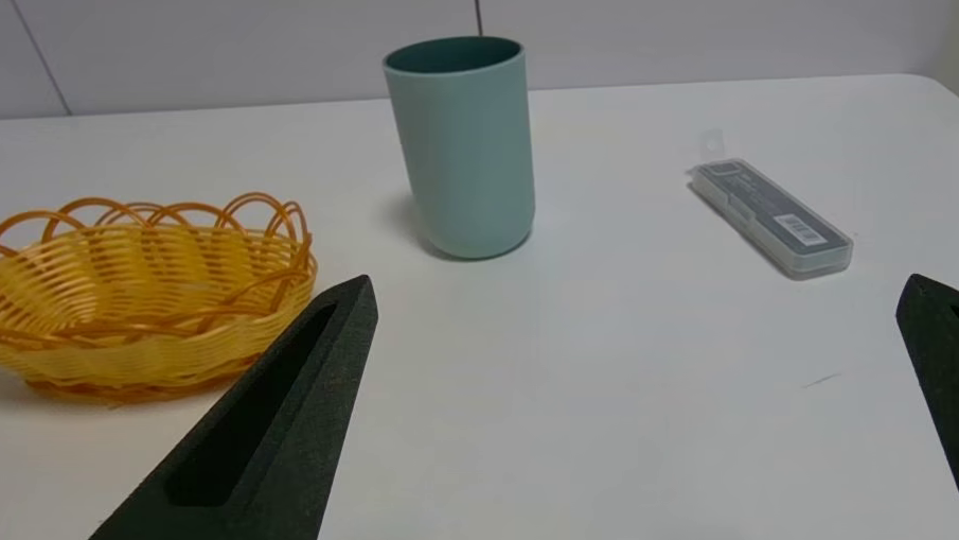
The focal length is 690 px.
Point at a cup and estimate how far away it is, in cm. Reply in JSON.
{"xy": [462, 146], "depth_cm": 34.3}
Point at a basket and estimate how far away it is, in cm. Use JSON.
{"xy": [104, 297], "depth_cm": 35.2}
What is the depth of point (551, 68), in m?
0.617
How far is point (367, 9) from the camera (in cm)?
59.2
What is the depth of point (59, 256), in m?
0.340
